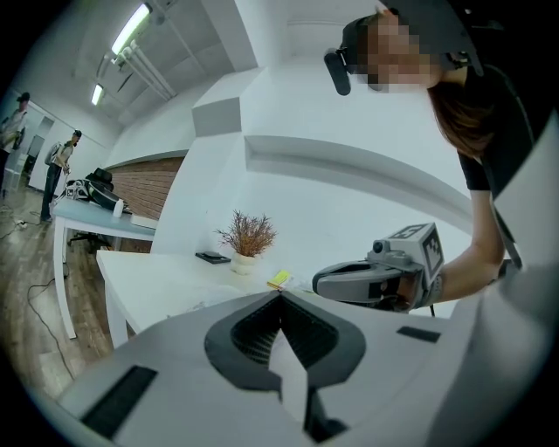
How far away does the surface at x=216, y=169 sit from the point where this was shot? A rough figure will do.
roughly 0.63m
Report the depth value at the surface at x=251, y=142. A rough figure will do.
roughly 0.73m
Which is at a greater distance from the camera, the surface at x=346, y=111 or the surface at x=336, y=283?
the surface at x=346, y=111
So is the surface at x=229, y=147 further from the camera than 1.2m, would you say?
no
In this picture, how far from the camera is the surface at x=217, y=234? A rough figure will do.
roughly 0.70m
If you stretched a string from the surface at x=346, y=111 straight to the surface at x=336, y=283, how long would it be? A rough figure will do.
roughly 0.94m
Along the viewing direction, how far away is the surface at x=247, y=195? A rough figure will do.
roughly 0.78m
